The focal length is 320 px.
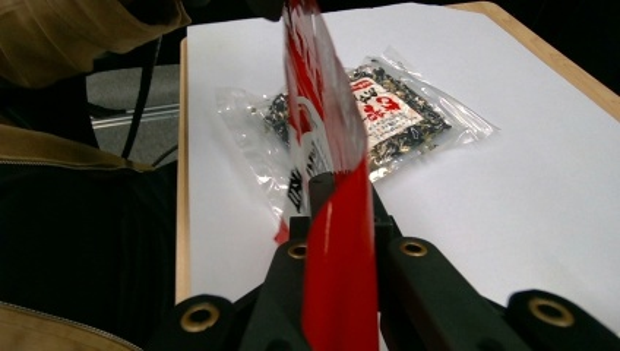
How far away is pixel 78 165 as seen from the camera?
0.382 meters

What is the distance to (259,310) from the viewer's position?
56 millimetres

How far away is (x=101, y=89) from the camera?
4.772 ft

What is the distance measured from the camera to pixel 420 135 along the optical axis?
1.147ft

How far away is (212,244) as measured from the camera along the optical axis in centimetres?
28.2

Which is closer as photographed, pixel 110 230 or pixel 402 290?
pixel 402 290

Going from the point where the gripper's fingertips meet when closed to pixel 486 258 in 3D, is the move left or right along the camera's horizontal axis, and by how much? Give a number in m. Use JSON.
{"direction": "right", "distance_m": 0.145}

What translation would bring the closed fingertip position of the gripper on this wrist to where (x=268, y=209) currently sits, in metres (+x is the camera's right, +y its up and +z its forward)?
(-0.048, -0.026, 0.191)

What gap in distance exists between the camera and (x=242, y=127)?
35.5cm

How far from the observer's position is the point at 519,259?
274 mm

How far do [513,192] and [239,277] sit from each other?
27.8 cm

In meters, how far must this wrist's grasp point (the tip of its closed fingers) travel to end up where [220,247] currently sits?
0.197

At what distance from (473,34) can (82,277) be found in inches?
23.82

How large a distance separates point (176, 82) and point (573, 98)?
150.2 cm

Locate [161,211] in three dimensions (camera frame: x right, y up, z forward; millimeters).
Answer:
(-180, -44, 386)

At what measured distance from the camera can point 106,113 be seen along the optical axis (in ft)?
4.326

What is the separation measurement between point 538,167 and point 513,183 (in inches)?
1.66

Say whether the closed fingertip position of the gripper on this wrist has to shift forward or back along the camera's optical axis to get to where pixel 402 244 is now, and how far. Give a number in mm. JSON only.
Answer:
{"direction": "back", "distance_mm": 39}

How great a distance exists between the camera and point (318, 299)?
0.058 meters

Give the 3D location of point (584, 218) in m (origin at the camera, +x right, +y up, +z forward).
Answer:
(0.261, -0.041, 0.300)

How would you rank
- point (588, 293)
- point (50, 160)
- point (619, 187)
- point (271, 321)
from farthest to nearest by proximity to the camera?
point (50, 160) > point (619, 187) > point (588, 293) > point (271, 321)

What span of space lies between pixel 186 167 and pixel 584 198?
41.0 centimetres

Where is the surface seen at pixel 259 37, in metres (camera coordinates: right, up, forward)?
(-0.078, 0.215, 0.492)

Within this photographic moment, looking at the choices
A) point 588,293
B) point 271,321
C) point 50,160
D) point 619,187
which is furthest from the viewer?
point 50,160

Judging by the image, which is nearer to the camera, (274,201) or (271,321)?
(271,321)

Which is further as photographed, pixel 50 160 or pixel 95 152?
pixel 95 152

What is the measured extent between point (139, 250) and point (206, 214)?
0.321 ft
